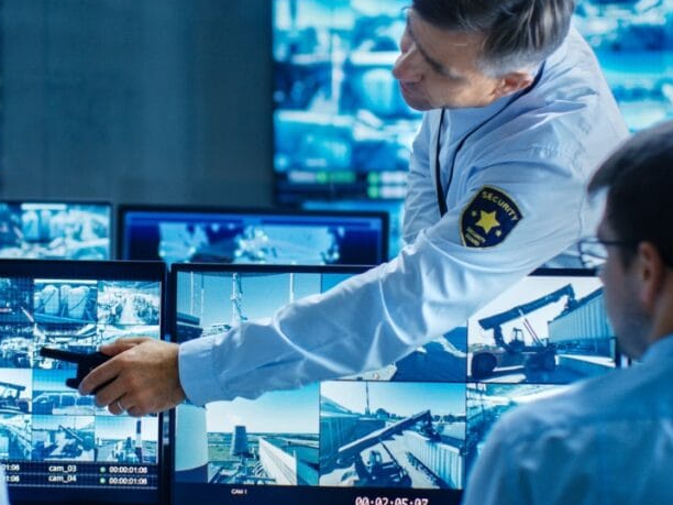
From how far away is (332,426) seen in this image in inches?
66.1

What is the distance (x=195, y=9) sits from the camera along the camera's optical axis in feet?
17.2

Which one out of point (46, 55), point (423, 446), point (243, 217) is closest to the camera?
point (423, 446)

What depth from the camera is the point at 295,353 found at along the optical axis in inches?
63.3

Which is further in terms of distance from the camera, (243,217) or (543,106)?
(243,217)

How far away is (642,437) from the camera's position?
1.02m

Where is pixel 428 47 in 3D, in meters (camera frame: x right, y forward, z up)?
(0.13, 1.79, 0.29)

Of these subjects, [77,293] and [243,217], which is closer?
[77,293]

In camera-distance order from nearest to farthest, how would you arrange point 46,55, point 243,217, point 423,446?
1. point 423,446
2. point 243,217
3. point 46,55

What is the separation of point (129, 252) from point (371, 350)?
1325 mm

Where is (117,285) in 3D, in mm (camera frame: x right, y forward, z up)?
(-296, 1682, -45)

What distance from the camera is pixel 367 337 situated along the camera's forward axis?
162 centimetres

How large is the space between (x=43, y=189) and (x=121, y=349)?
3.79 m

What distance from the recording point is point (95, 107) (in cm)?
515

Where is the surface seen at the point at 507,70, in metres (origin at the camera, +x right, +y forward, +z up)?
(0.24, 1.78, 0.26)

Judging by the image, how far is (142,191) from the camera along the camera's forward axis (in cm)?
525

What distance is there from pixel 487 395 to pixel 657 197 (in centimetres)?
66

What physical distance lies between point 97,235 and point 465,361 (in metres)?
1.60

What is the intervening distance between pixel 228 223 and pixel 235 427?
119 cm

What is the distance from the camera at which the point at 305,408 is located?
5.51ft

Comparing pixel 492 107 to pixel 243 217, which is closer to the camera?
pixel 492 107

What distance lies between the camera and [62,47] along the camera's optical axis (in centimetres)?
513

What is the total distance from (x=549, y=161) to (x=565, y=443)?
81cm
